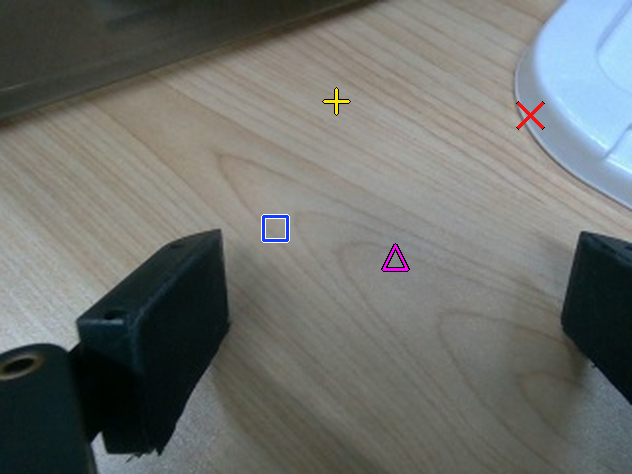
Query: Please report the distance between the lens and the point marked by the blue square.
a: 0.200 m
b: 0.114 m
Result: b
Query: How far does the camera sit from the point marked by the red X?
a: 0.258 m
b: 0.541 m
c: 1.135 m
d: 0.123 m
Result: d
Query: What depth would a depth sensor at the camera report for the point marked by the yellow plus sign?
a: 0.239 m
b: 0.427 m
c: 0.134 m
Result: c
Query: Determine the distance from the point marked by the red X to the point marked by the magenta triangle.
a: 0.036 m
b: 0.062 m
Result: b
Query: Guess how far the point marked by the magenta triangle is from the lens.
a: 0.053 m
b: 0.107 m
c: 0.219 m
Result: b
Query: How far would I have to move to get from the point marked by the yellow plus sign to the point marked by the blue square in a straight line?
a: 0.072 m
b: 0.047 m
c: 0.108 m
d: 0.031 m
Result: b
